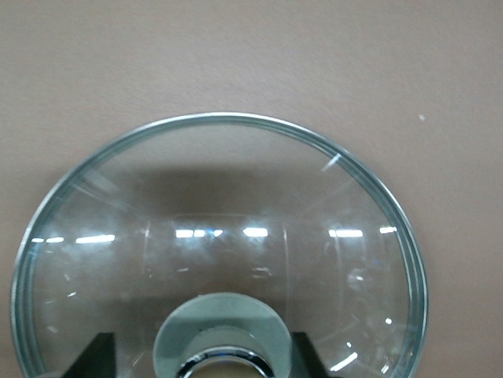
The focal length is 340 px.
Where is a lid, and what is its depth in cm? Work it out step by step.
Pixel: (213, 202)
Endpoints: (13, 285), (415, 242)
Apparent size = sqrt((415 - 13)^2 + (285 - 242)^2) = 404 px
True size ≈ 23.0 cm
Depth = focal length * true size / apparent size = 340 * 23.0 / 404 = 19.4 cm
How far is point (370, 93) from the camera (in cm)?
17.8
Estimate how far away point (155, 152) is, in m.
0.18
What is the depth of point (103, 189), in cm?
18.3
